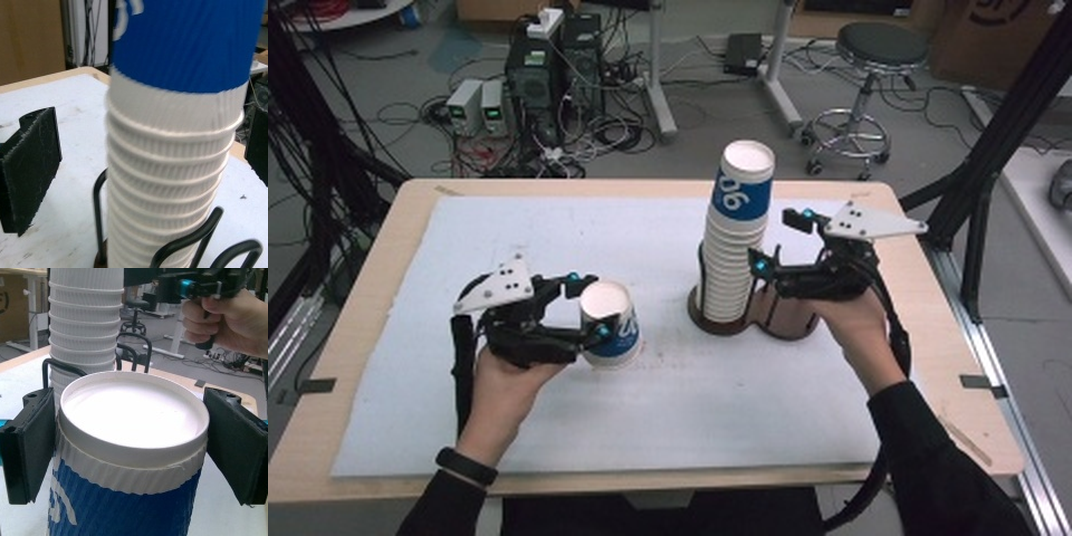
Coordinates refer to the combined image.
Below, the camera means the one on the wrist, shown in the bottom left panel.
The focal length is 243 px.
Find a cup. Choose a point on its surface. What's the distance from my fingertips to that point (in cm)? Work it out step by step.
Where the fingertips would meet: at (128, 406), depth ≈ 11.2 cm
Cup: at (130, 452), depth ≈ 7.0 cm
Forward = object depth - fingertip depth = 7.0 - 11.2 = -4.2 cm
Right of the fingertips ≈ -0.3 cm
Down from the fingertips ≈ 1.3 cm
Total distance = √(forward² + right² + down²) = √((-4.2)² + (-0.3)² + 1.3²) = 4.4 cm
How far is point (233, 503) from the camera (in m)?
0.28
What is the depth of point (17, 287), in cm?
242.3
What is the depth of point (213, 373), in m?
2.49
